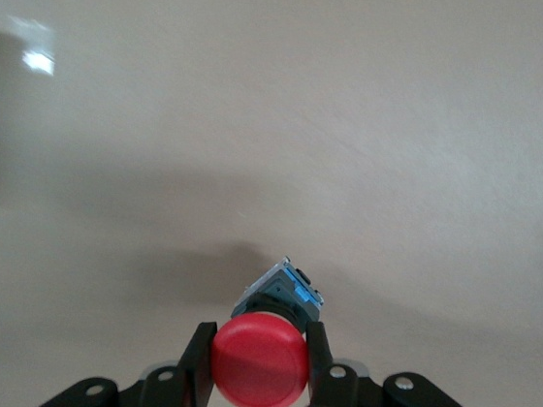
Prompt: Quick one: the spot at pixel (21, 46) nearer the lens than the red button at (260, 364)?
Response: no

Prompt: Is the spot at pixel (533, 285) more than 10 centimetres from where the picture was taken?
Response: yes

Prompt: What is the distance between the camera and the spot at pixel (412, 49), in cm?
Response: 23.4 centimetres from the camera.

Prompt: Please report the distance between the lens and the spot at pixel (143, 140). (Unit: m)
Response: 0.243 metres.

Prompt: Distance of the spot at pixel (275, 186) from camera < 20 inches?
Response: yes

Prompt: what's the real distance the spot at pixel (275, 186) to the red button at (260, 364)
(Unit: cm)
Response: Around 13.0 centimetres.

